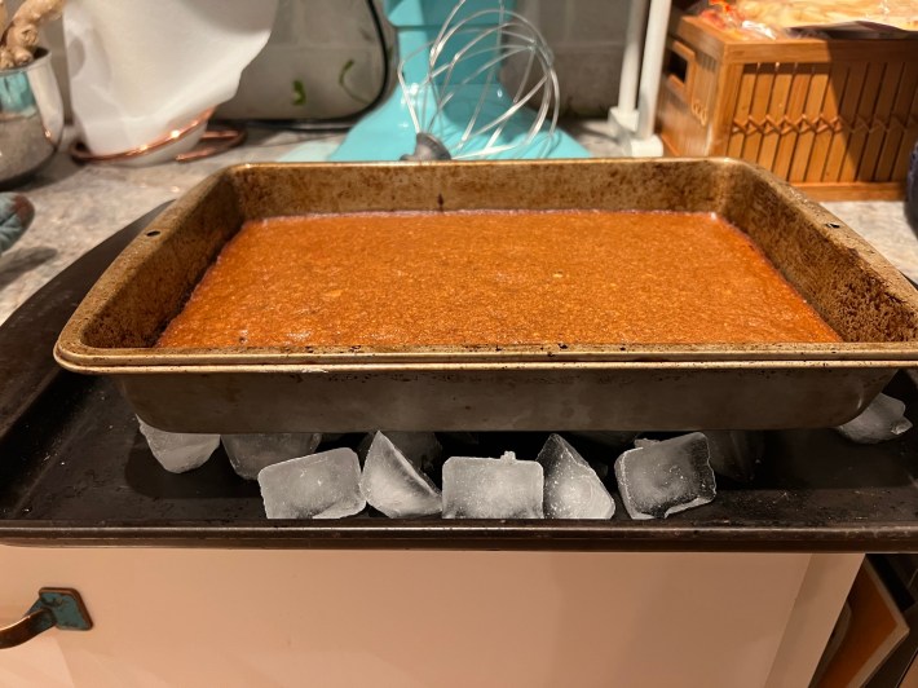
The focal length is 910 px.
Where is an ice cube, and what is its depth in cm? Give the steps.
Pixel: (313, 486)
Endpoints: (261, 493), (358, 481)
Span in the image = sqrt((358 - 261)**2 + (493 - 481)**2) = 98 px
Real span ~ 4.1 cm
Depth = focal length * real span / span in the image = 910 * 4.1 / 98 = 38.1 cm
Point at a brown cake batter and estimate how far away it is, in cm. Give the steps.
Pixel: (494, 283)
Endpoints: (194, 294), (784, 283)
Span in the image = sqrt((784 - 194)**2 + (294 - 283)**2) = 590 px
Real span ~ 29.1 cm
Depth = focal length * real span / span in the image = 910 * 29.1 / 590 = 44.9 cm
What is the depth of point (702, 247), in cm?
48.1
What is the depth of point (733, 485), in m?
0.390
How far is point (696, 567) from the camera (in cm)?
37.6
